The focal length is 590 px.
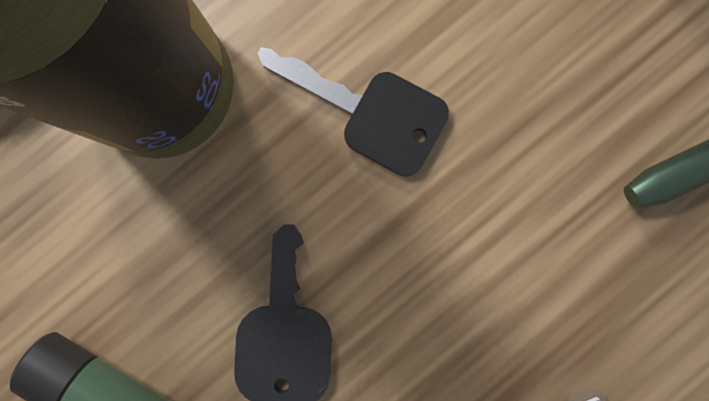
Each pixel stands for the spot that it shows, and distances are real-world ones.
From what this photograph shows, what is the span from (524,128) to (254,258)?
0.276 ft

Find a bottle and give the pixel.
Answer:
(70, 41)

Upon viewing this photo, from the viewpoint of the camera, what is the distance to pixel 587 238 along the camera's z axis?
16.6 centimetres

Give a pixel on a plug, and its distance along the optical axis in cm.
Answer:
[690,169], 15.6 cm

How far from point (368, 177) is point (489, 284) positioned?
4.5 centimetres

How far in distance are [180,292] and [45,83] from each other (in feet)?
0.29

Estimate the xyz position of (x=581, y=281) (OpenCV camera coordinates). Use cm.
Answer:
(6.2, 2.2, 16.5)

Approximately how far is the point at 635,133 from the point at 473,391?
84mm

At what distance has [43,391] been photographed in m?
0.15

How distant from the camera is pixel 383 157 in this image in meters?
0.16

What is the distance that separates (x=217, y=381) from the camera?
163 millimetres

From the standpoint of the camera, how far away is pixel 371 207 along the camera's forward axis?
16.6 cm

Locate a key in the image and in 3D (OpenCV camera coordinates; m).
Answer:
[283, 338], at (-0.019, 0.037, 0.160)

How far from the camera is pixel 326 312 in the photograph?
0.16 meters

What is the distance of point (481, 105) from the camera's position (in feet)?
0.55

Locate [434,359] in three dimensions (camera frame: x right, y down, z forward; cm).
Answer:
(2.2, 4.3, 16.4)

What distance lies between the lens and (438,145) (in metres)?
0.17
